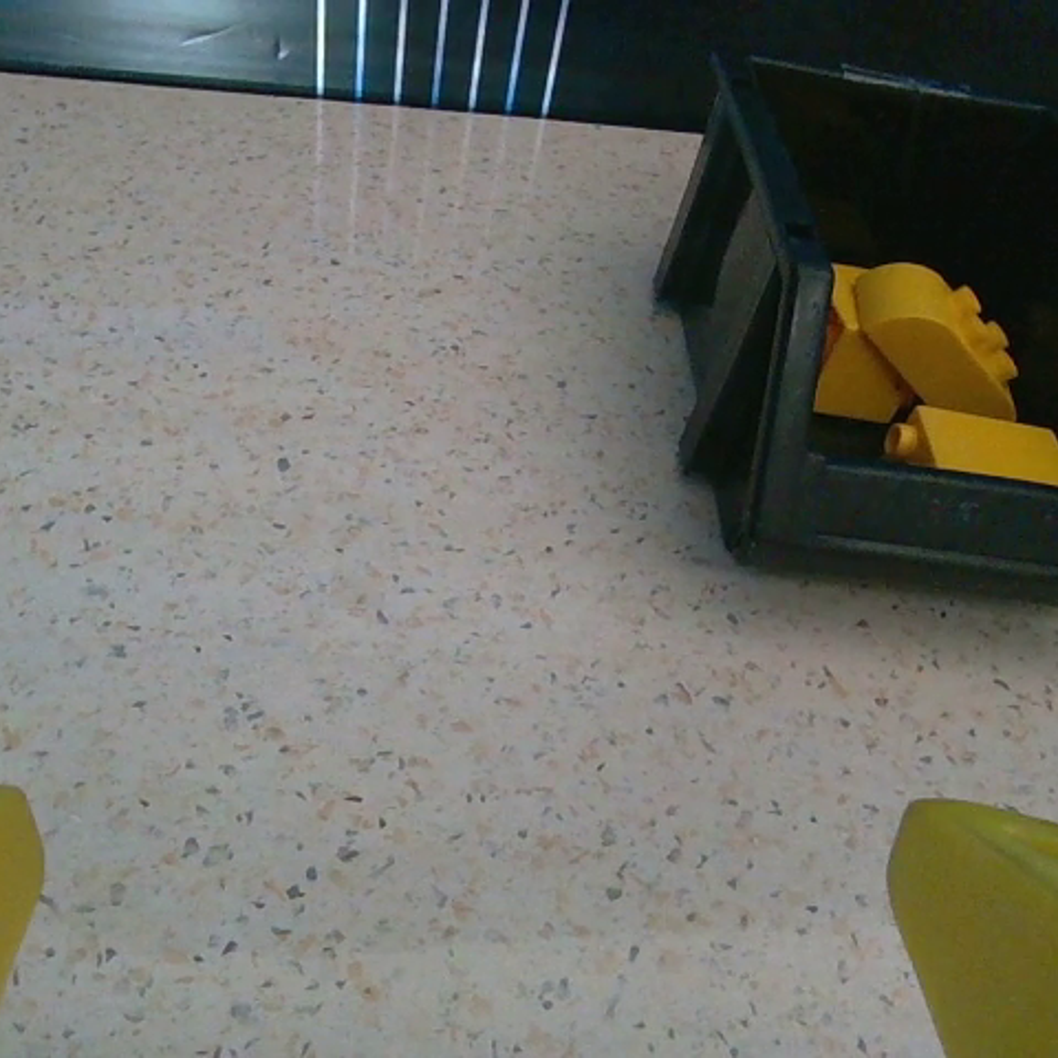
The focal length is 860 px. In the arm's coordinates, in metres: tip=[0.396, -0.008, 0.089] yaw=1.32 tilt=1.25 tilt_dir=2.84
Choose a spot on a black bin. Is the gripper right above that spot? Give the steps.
Black bin: pixel (748, 331)
Spot straight below the gripper: (401, 1031)
Error right in the picture ~ 0.073 m
Error up in the picture ~ 0.142 m
Picture right, in the arm's axes = (cos(yaw), sin(yaw)) = (cos(1.32), sin(1.32)) = (0.248, 0.969)
Picture up, in the arm's axes = (-sin(yaw), cos(yaw)) = (-0.969, 0.248)
Move = error right * picture right + error up * picture up = 0.073 * (0.248, 0.969) + 0.142 * (-0.969, 0.248) = (-0.119, 0.106) m
Target = tip + move = (0.396, -0.008) + (-0.119, 0.106) = (0.277, 0.098) m
Distance to move = sqrt((-0.119)**2 + 0.106**2) = 0.159 m
Lined up (within 0.02 m)? 0.159 >= 0.02, so no
